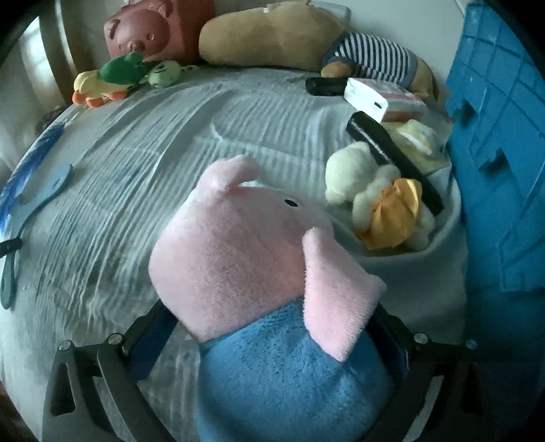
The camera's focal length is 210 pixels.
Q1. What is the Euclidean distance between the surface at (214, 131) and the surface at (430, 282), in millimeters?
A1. 272 mm

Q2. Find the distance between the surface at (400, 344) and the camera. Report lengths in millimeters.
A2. 61 mm

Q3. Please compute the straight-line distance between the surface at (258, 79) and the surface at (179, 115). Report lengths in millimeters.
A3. 157 mm

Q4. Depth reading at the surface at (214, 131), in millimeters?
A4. 220 mm

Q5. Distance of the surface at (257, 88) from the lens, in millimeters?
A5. 277 mm

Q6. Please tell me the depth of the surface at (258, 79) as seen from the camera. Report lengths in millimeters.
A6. 296 mm

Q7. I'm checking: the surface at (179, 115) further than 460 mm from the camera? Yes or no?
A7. no

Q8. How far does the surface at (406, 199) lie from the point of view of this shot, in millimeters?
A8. 140 mm

